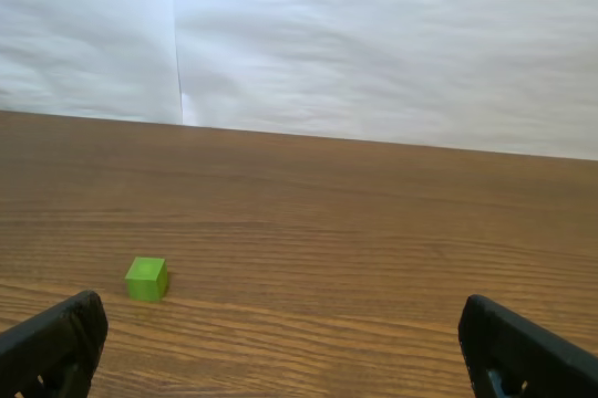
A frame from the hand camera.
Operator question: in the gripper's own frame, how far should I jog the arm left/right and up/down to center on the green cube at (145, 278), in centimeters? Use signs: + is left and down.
(11.7, 12.6)

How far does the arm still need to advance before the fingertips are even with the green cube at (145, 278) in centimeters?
16.3

